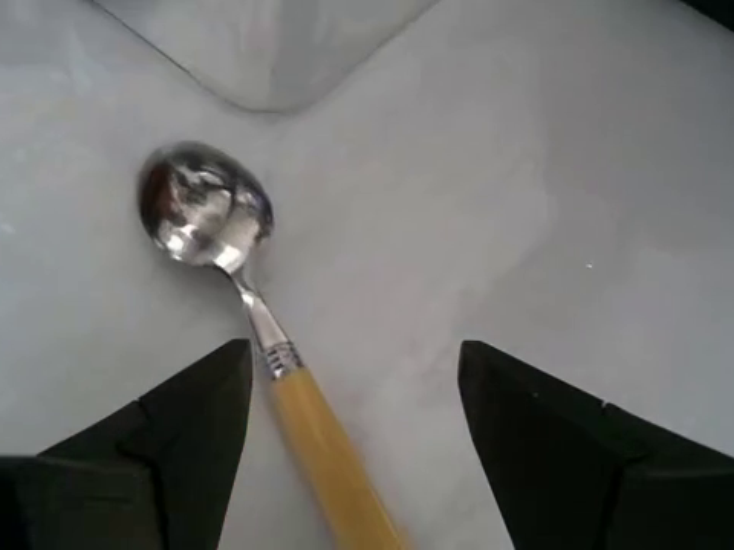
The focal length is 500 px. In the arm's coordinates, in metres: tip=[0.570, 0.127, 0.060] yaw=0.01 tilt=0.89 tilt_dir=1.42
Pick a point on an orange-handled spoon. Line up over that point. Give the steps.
Orange-handled spoon: pixel (276, 352)
Where the gripper would land: (317, 412)
Offset right in the image ≈ -0.013 m
Offset up in the image ≈ 0.018 m
Image right, in the arm's axes = (cos(yaw), sin(yaw)) = (cos(0.01), sin(0.01)) = (1.000, 0.010)
Image up, in the arm's axes = (-sin(yaw), cos(yaw)) = (-0.010, 1.000)
Move = offset right × image right + offset up × image up = -0.013 × (1.000, 0.010) + 0.018 × (-0.010, 1.000) = (-0.013, 0.018) m
New position = tip + move = (0.570, 0.127) + (-0.013, 0.018) = (0.557, 0.145) m
Length of the move = √((-0.013)² + 0.018²) = 0.022 m
Lined up to begin with (within 0.02 m)? 0.022 ≥ 0.02, so no
